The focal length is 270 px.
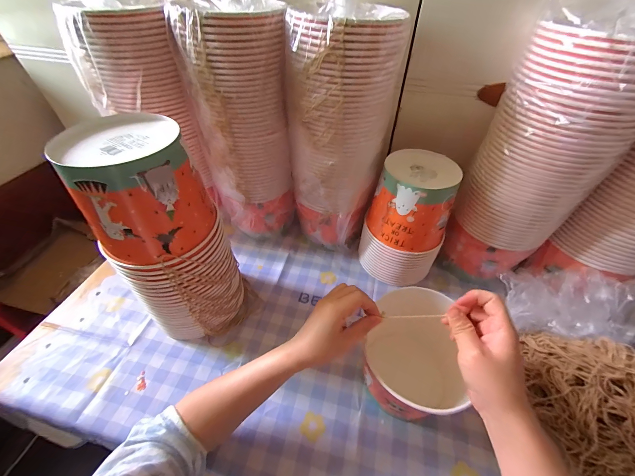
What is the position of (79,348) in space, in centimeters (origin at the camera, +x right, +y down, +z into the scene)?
(-41.1, 19.1, 46.7)

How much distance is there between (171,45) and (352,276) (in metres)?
0.511

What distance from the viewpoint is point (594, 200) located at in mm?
427

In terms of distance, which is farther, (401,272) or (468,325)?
(401,272)

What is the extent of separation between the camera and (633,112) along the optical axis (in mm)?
310

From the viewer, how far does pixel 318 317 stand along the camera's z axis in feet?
1.050

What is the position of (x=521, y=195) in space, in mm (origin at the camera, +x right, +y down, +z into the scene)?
(305, -64, 404)

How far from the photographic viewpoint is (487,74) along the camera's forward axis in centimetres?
56.7

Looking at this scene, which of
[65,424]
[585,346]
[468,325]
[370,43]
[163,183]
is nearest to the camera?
[468,325]

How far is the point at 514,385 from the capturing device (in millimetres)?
234

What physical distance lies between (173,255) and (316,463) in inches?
13.52

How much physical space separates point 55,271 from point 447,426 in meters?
1.101

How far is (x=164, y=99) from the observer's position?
451 mm

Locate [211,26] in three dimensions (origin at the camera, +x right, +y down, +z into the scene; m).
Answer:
(-0.139, -0.279, 0.356)

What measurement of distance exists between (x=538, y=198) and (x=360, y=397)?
1.324ft

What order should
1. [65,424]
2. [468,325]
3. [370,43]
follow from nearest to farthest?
[468,325] < [370,43] < [65,424]

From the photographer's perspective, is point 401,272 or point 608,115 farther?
point 401,272

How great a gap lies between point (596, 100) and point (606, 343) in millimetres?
362

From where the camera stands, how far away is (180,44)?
0.378 metres

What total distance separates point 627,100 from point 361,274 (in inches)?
17.98

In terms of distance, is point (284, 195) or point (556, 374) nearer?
point (556, 374)

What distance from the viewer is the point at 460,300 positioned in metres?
0.283

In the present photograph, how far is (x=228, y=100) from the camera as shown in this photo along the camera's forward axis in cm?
41.7
